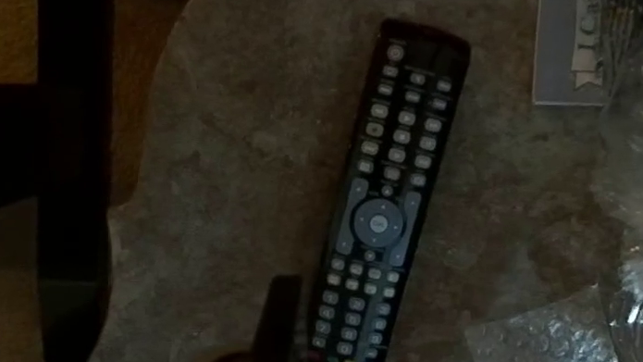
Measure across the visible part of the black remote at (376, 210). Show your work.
True span ~ 4.6 cm
Edges: (338, 200), (423, 223)
Span in the image = sqrt((423 - 338)**2 + (223 - 200)**2) = 88 px
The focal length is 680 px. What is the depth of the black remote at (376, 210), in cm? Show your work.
Distance = focal length * true span / span in the image = 680 * 4.6 / 88 = 35.5 cm
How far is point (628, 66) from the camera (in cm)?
29.6
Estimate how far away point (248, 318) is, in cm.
38.9
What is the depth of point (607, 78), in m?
0.372
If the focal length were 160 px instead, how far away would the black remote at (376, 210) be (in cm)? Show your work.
Distance = focal length * true span / span in the image = 160 * 4.6 / 88 = 8.4 cm
